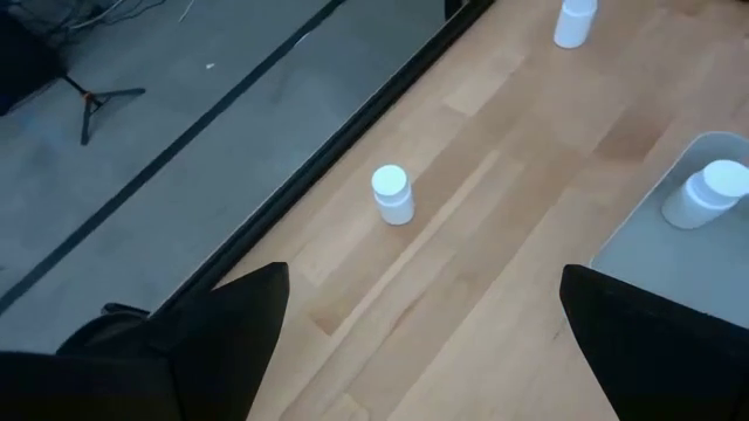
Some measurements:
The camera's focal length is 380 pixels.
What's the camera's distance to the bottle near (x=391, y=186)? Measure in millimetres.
383

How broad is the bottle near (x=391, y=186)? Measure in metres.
0.036

